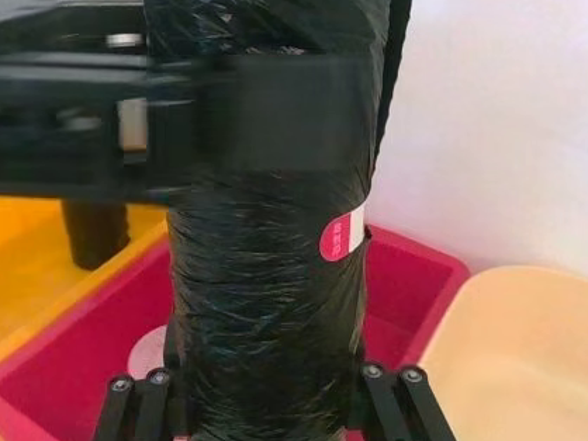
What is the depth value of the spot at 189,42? 3.8in
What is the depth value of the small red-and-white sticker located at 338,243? 4.7in
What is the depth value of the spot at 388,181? 15.9in
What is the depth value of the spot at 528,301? 13.8in
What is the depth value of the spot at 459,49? 13.1in
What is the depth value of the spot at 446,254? 15.2in
